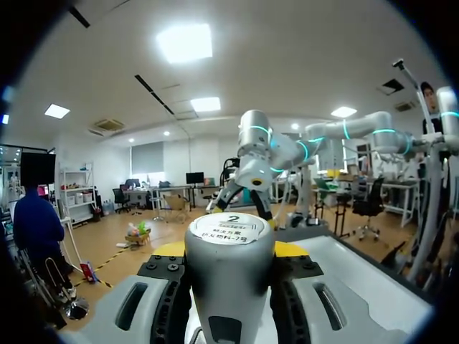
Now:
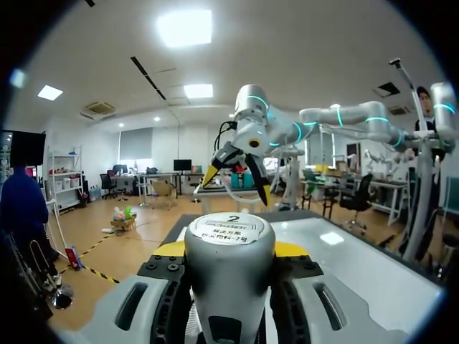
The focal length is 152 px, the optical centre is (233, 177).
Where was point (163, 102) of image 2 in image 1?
[171, 116]
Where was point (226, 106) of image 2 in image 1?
[234, 117]
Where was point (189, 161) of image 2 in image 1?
[201, 174]
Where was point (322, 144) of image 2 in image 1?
[332, 148]
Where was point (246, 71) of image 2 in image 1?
[251, 81]
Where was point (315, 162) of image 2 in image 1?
[326, 167]
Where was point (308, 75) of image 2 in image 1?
[312, 80]
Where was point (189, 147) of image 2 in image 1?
[201, 160]
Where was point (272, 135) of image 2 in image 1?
[277, 162]
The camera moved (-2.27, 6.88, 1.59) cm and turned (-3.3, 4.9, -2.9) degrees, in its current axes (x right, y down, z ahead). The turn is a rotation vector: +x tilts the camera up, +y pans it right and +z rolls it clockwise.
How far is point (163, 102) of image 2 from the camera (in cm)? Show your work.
Match in image 1: (171, 116)
Lens distortion: too large to triangulate
Estimated depth ≈ 317.0 cm
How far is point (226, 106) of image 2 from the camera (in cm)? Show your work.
Match in image 1: (234, 117)
Lens distortion: too large to triangulate
Estimated depth ≈ 365.0 cm
